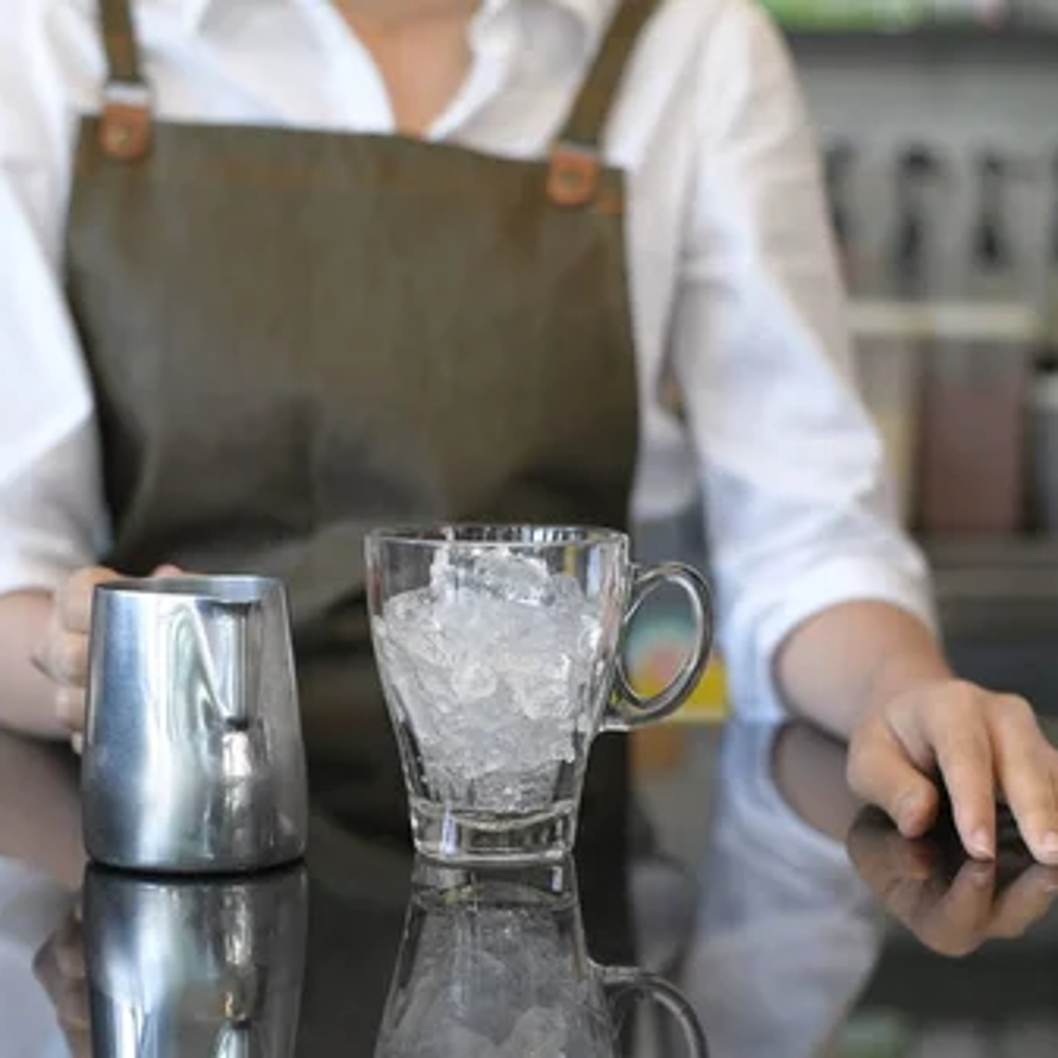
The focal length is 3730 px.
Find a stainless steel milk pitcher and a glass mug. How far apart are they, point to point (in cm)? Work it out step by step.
Stainless steel milk pitcher: at (193, 726), depth: about 124.9 cm
Glass mug: at (510, 676), depth: about 126.6 cm
Difference in the image plane: about 10.8 cm
Depth difference = 126.6 - 124.9 = 1.7 cm
Total distance = sqrt(difference in the image plane^2 + depth difference^2) = sqrt(10.8^2 + 1.7^2) = 10.9 cm
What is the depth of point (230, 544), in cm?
172.5
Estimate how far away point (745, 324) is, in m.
1.785
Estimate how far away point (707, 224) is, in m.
1.801
